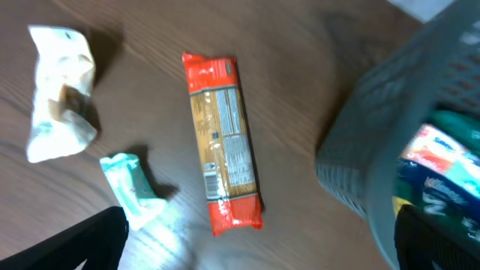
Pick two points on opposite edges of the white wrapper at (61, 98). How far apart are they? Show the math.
Actual span ≈ 20.5 cm
Edge pixels: (61, 156), (63, 27)
Span in pixels = sqrt((63 - 61)^2 + (156 - 27)^2) = 129 px
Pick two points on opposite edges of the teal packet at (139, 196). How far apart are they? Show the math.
Actual span ≈ 11.6 cm
Edge pixels: (119, 154), (151, 219)
Span in pixels = sqrt((151 - 119)^2 + (219 - 154)^2) = 72 px
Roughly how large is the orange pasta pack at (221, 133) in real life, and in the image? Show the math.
Actual span ≈ 28.1 cm
Edge pixels: (208, 59), (238, 226)
Span in pixels = sqrt((238 - 208)^2 + (226 - 59)^2) = 170 px
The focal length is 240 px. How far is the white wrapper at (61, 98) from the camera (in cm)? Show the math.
Depth = focal length * actual span / span in pixels = 240 * 20.5 / 129 = 38.1 cm
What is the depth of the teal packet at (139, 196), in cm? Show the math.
Depth = focal length * actual span / span in pixels = 240 * 11.6 / 72 = 38.7 cm
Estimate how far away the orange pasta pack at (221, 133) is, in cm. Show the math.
Depth = focal length * actual span / span in pixels = 240 * 28.1 / 170 = 39.7 cm
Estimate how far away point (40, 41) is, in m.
0.405
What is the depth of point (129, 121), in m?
0.429
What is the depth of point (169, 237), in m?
0.420
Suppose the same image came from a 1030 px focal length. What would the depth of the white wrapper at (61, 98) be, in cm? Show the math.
Depth = focal length * actual span / span in pixels = 1030 * 20.5 / 129 = 163.7 cm
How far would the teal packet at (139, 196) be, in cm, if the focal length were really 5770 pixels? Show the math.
Depth = focal length * actual span / span in pixels = 5770 * 11.6 / 72 = 929.6 cm
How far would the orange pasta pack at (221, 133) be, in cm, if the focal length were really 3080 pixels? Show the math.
Depth = focal length * actual span / span in pixels = 3080 * 28.1 / 170 = 509.1 cm
